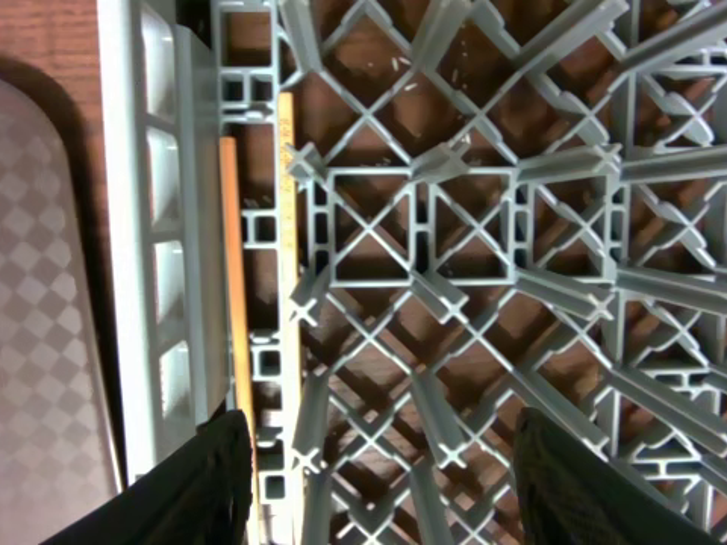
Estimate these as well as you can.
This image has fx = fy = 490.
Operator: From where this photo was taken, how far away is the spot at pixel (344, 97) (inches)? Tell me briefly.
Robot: The distance between the lens and the spot at pixel (344, 97) is 9.0 in.
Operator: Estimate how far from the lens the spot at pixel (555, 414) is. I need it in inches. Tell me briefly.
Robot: Along the camera's viewing axis, the spot at pixel (555, 414) is 7.9 in out.
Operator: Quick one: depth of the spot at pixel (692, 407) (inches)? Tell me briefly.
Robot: In camera coordinates, the spot at pixel (692, 407) has a depth of 7.9 in.
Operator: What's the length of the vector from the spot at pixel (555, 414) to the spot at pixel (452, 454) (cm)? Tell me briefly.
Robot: Going straight from the spot at pixel (555, 414) to the spot at pixel (452, 454) covers 5.5 cm.
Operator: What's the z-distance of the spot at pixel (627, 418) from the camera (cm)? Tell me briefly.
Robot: From where the picture was taken, the spot at pixel (627, 418) is about 26.3 cm away.
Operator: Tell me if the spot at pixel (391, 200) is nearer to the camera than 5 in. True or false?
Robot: false
